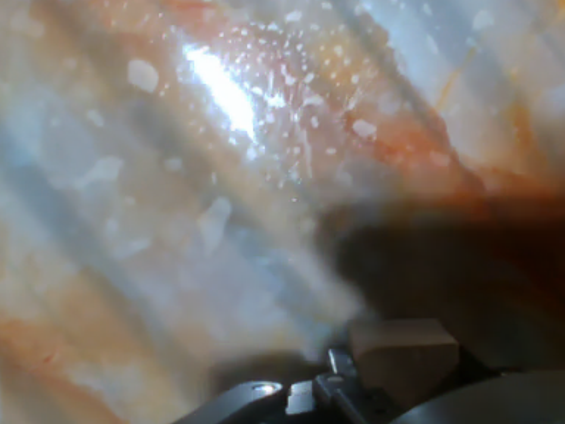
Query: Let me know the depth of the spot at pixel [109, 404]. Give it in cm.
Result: 22.1 centimetres
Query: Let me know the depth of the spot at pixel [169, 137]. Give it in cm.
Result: 21.4 centimetres
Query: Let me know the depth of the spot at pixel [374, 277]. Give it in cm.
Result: 21.7 centimetres
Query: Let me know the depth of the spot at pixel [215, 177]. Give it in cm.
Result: 21.5 centimetres
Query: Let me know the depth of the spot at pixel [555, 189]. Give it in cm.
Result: 21.5 centimetres
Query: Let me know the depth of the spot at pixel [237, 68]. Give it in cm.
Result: 21.2 centimetres
